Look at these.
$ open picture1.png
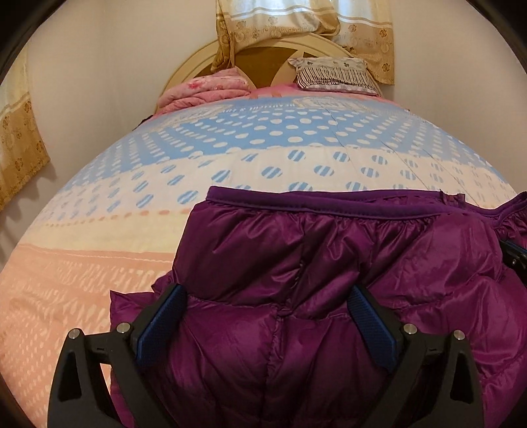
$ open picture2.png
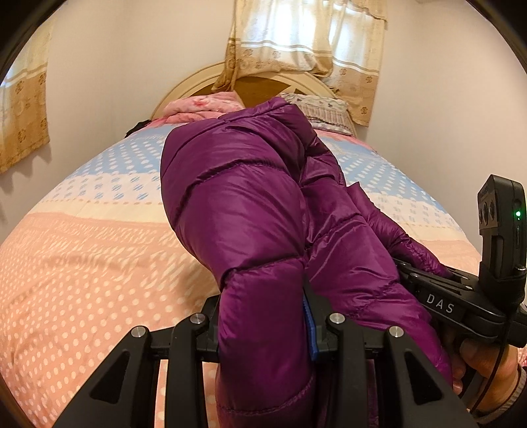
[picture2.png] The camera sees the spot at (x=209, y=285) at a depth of two hundred sixty-five millimetres.
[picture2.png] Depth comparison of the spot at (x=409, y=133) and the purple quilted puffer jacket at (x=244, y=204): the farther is the spot at (x=409, y=133).
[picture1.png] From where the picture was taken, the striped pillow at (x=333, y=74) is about one thousand twenty-two millimetres away.
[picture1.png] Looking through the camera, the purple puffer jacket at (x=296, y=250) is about ninety-four millimetres away.
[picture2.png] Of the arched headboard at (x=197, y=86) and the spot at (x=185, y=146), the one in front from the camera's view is the spot at (x=185, y=146).
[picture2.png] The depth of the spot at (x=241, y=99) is one thousand five hundred sixteen millimetres.
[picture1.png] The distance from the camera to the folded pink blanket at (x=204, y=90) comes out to nine hundred sixty-three millimetres.
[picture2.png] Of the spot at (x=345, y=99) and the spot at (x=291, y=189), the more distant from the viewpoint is the spot at (x=345, y=99).
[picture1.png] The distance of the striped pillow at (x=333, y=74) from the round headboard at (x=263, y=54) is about five hundred fifty-two millimetres.
